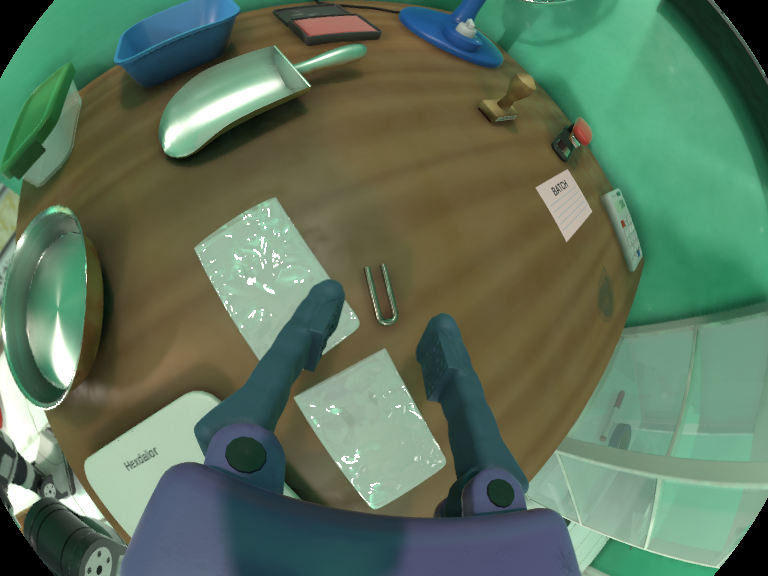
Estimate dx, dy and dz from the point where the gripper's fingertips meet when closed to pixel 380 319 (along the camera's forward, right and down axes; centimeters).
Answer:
(4.0, -0.2, 0.3)

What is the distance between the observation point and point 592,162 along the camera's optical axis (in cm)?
35.9

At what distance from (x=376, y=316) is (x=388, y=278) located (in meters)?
0.028

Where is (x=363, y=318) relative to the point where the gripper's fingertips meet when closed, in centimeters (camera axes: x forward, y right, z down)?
(4.2, -1.3, 0.3)

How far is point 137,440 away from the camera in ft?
0.316

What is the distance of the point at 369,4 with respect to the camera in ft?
0.923

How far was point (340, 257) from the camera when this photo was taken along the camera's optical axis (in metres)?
0.180

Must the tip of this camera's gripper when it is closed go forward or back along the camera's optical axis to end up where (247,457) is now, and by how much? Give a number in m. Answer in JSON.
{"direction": "back", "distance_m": 0.092}

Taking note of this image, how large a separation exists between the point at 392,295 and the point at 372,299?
0.014 m

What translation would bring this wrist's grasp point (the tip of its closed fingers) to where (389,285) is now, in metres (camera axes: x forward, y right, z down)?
(0.046, 0.005, -0.020)

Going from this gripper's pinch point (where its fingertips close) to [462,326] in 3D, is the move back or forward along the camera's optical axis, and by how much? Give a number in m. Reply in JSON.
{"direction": "forward", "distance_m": 0.063}

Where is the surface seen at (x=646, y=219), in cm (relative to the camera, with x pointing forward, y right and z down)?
(33.7, 54.2, -14.1)

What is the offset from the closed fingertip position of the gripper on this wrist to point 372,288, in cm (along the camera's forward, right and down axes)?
(4.2, -0.7, -1.8)

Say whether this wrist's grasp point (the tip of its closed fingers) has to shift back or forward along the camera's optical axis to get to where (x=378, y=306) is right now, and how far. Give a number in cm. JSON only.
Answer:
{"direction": "forward", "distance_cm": 4.1}

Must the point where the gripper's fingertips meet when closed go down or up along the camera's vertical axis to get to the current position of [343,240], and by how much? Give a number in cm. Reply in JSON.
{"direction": "up", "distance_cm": 5.1}

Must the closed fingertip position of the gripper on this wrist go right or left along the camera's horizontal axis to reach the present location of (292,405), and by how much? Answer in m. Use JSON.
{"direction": "left", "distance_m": 0.058}

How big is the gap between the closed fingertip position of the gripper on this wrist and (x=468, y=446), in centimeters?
7.6

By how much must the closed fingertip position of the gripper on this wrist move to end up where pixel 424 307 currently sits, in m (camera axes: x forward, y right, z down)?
(0.056, 0.030, -0.004)

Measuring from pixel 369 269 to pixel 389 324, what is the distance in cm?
4.0

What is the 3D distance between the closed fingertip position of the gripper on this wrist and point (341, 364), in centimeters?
5.2
